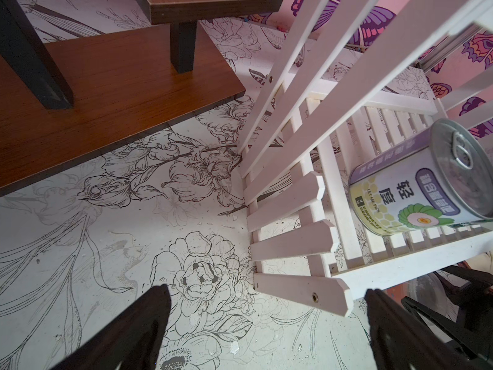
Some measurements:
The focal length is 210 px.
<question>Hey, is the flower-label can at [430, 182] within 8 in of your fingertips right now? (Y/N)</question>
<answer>Y</answer>
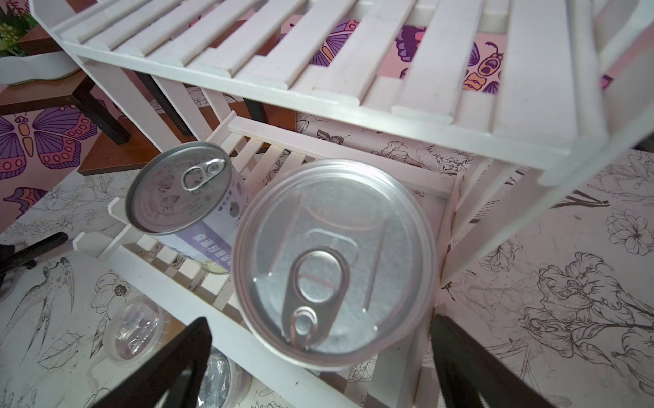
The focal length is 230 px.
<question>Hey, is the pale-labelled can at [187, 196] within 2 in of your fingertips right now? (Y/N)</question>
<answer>N</answer>
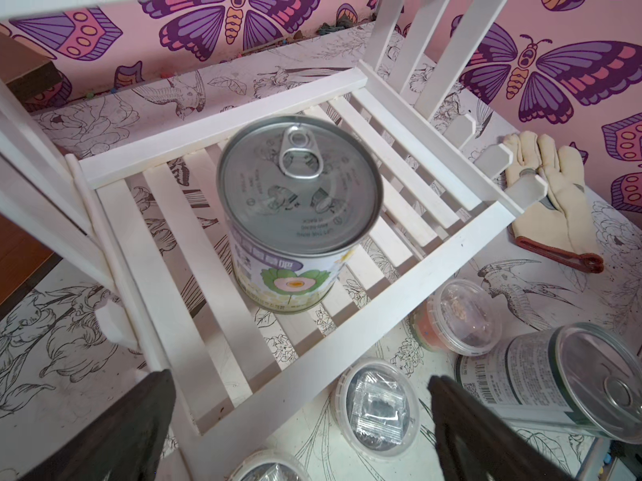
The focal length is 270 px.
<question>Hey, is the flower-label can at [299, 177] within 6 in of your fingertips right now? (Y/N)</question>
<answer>Y</answer>
